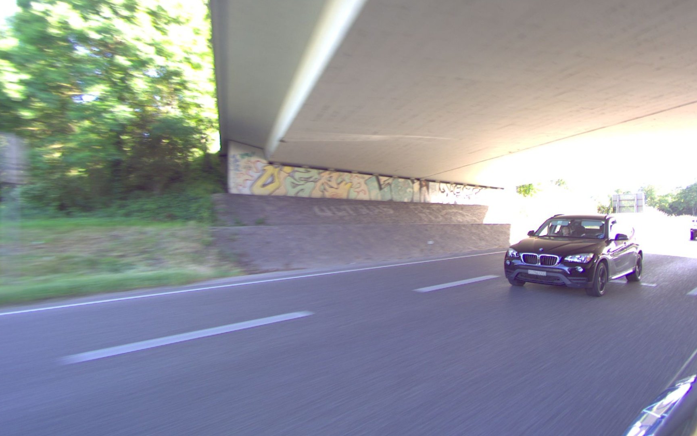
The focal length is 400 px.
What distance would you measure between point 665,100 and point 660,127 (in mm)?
5191

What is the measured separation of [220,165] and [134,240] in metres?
13.0

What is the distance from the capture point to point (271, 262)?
45.1 ft

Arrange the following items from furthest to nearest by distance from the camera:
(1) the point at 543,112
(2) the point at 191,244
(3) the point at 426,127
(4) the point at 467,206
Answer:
(4) the point at 467,206
(3) the point at 426,127
(1) the point at 543,112
(2) the point at 191,244

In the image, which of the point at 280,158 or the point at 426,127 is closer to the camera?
the point at 426,127

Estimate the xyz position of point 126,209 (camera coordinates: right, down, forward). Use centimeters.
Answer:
(-977, -36, 1731)

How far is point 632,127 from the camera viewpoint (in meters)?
18.5

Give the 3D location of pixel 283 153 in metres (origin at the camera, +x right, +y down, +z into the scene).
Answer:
(-3.60, -3.46, 22.07)

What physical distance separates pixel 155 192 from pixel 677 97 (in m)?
21.1

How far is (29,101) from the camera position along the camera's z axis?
54.9 ft

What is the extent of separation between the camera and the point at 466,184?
125ft

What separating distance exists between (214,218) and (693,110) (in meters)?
20.0

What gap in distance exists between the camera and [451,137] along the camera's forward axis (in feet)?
63.6

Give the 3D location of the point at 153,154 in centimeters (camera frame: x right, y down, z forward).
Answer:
(-906, -283, 1822)

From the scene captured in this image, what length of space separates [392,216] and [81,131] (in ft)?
58.7

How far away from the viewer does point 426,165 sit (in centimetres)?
2804

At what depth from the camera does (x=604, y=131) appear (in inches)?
753

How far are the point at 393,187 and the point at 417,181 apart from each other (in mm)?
2999

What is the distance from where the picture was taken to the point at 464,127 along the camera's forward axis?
1746 cm

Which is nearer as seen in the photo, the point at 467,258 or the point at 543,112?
the point at 467,258

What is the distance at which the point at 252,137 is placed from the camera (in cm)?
2148

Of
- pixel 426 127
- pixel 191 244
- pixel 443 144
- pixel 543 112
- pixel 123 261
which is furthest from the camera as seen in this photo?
pixel 443 144
